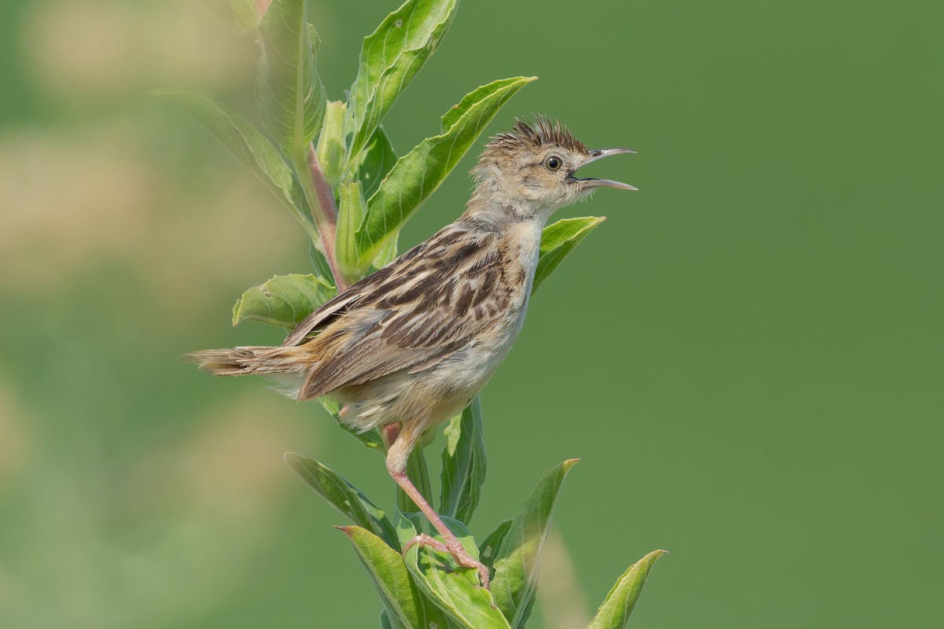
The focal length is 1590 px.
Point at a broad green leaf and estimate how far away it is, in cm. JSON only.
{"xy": [430, 163], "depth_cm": 30.8}
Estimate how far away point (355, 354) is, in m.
0.336
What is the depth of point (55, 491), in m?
0.351
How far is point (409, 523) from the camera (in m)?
0.310
